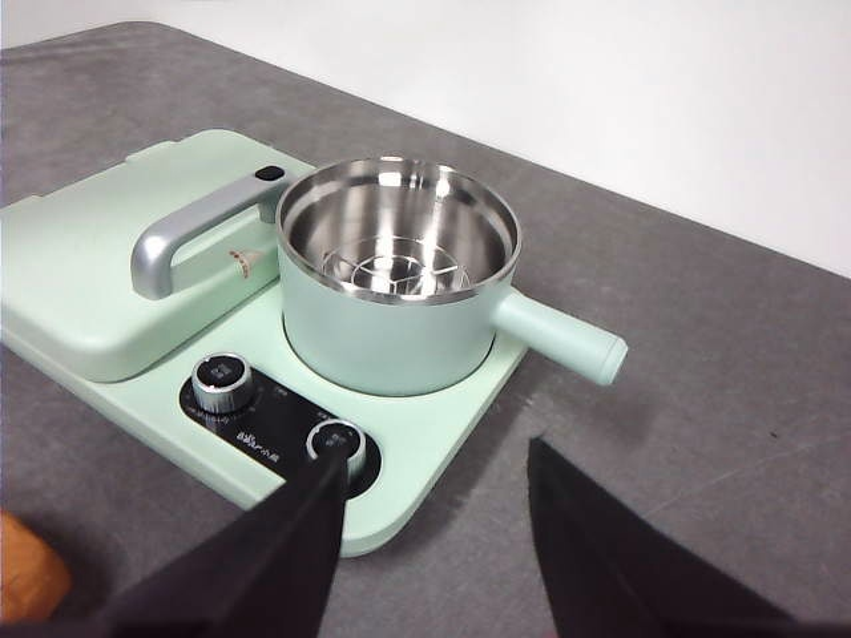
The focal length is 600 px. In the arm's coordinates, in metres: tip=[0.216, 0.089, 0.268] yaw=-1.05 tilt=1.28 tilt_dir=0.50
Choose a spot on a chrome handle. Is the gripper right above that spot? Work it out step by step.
Chrome handle: at (174, 239)
Spot straight below the gripper: below the image
Offset right in the image ≈ -0.153 m
Offset up in the image ≈ 0.239 m
Image right, in the arm's axes = (cos(yaw), sin(yaw)) = (cos(-1.05), sin(-1.05)) = (0.498, -0.867)
Image up, in the arm's axes = (-sin(yaw), cos(yaw)) = (0.867, 0.498)
Move = offset right × image right + offset up × image up = -0.153 × (0.498, -0.867) + 0.239 × (0.867, 0.498) = (0.131, 0.252) m
New position = tip + move = (0.216, 0.089) + (0.131, 0.252) = (0.347, 0.341) m
Distance to move = √(0.131² + 0.252²) = 0.284 m
Lined up (within 0.02 m)? 0.284 ≥ 0.02, so no
